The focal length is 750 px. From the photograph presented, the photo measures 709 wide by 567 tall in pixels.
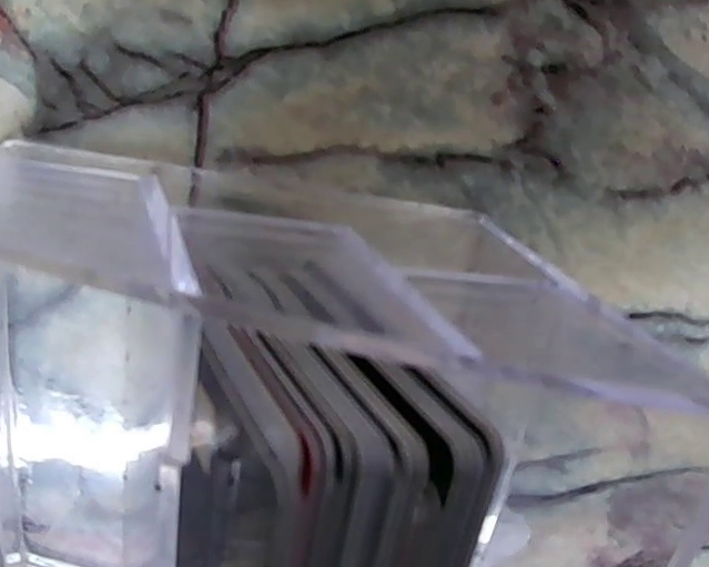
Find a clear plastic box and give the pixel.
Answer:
(77, 326)

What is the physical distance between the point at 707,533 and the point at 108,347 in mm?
146

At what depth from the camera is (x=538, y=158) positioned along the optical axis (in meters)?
0.130

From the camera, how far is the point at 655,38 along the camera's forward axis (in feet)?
0.401

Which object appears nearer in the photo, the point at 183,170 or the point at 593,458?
the point at 183,170

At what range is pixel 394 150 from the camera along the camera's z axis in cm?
13.0

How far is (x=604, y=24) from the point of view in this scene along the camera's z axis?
0.122 meters

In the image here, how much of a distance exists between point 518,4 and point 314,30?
0.118 ft

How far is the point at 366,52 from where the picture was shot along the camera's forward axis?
4.86 inches

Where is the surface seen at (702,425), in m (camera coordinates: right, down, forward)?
(0.077, 0.034, 0.151)

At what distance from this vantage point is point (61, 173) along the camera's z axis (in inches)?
5.07

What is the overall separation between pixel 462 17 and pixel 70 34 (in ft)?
0.229

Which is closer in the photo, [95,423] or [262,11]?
[262,11]

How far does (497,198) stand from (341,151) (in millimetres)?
29

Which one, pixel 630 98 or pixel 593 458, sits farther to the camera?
pixel 593 458

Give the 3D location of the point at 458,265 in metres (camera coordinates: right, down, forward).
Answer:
(0.019, -0.003, 0.137)

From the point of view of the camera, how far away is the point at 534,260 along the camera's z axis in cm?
13.7

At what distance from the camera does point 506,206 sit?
0.133 metres
